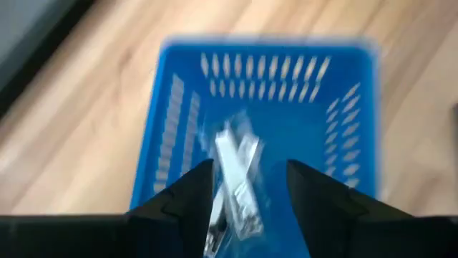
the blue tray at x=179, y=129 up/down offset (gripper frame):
up by 0.007 m
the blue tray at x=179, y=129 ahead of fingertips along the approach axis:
0.039 m
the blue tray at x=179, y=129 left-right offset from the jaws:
left by 0.042 m
